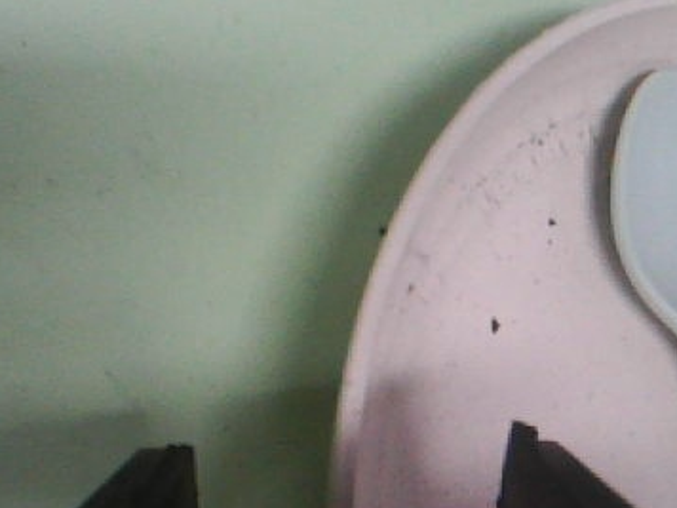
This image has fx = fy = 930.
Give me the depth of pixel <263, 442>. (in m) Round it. 0.14 m.
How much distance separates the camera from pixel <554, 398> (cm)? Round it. 17 cm.
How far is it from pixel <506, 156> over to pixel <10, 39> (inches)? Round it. 3 in.
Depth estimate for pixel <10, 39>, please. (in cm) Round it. 14 cm.
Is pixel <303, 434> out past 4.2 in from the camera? Yes.
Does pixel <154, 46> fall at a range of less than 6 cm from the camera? No.
